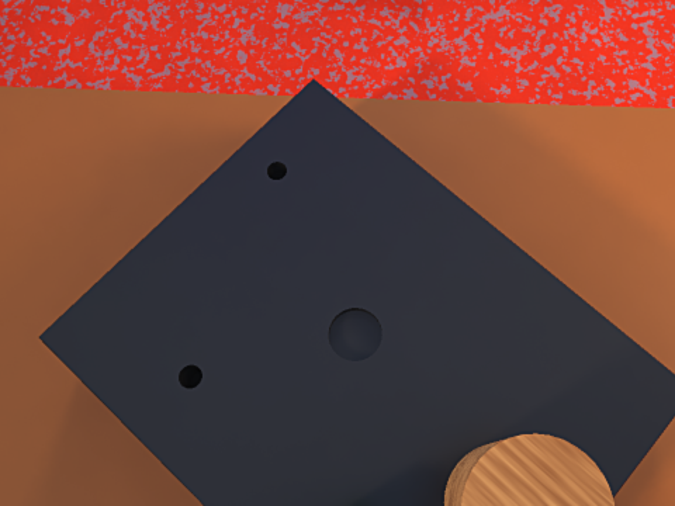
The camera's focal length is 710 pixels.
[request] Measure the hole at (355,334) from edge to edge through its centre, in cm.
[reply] ~2.0 cm
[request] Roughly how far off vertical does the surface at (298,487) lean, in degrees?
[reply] ~90 deg
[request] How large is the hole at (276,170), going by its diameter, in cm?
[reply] ~0.8 cm
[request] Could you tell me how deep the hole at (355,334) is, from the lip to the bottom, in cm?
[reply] ~0.4 cm
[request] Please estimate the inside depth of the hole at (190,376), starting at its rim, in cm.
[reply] ~1.7 cm
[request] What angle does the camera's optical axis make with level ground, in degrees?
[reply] ~72 deg
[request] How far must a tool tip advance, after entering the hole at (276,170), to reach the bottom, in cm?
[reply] ~0.9 cm
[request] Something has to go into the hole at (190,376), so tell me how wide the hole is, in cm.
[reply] ~0.9 cm
